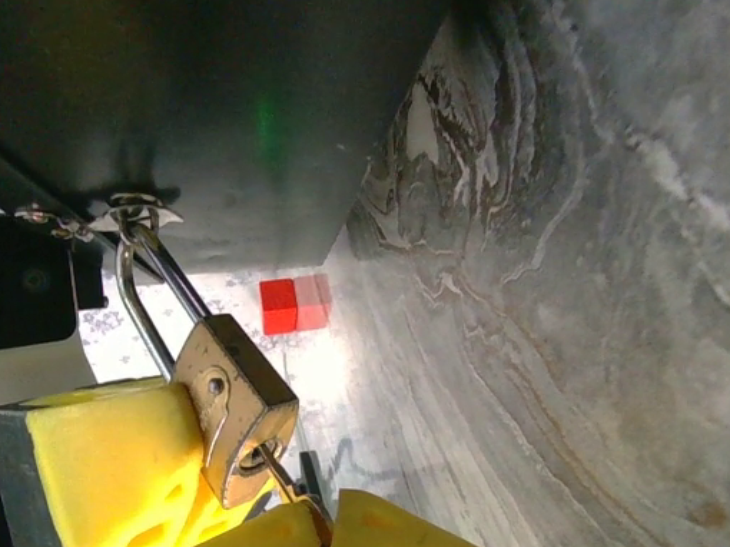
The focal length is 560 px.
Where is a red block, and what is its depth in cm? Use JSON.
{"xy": [276, 292], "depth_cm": 48.4}
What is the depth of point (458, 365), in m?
0.125
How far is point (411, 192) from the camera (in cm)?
14.3
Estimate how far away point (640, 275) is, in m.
0.064
